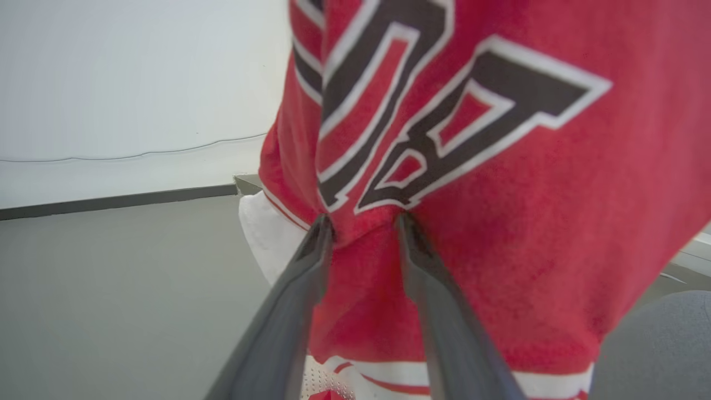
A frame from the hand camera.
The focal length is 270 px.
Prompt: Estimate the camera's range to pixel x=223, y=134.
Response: 0.923 m

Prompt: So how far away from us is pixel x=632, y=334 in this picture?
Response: 0.372 m

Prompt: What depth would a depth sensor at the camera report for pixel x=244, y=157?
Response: 0.989 m

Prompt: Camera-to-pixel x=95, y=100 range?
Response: 0.780 m

